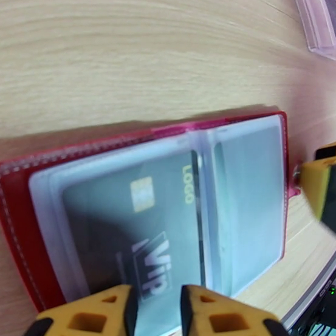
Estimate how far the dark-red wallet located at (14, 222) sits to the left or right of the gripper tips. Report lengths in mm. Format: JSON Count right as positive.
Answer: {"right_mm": -44}
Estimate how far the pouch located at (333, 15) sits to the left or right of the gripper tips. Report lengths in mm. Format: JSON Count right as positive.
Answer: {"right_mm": 174}
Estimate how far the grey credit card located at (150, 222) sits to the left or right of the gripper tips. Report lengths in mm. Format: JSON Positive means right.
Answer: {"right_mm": -3}
